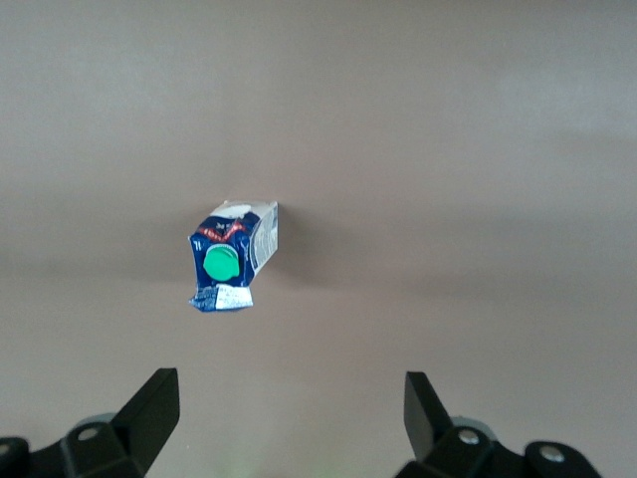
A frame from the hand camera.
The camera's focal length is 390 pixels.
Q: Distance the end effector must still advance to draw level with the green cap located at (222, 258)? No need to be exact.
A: 20 cm
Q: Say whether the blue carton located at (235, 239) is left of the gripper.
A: Yes
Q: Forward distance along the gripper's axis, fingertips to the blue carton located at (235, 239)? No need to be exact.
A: 21 cm
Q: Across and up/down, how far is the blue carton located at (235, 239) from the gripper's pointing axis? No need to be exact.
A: Left 7 cm / up 4 cm
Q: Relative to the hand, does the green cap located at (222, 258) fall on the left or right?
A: Left
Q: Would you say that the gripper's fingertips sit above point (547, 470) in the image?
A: Yes
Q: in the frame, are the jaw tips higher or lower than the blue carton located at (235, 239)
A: Lower
